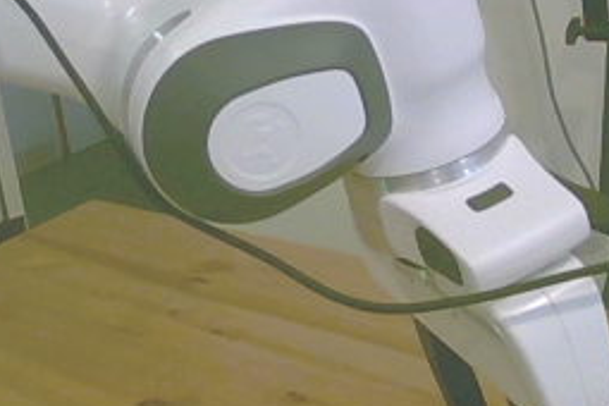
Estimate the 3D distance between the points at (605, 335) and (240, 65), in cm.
20.0
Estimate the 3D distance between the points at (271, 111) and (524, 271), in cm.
12.9
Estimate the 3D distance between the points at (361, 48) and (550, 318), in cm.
14.2
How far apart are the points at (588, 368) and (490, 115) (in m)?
0.119
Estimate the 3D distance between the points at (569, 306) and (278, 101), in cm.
15.6
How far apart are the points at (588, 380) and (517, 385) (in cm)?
3.8
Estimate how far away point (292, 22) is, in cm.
39.9
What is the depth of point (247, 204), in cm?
40.0
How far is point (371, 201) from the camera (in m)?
0.453
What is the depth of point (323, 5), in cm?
40.3
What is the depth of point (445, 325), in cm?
49.8
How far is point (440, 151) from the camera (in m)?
0.430
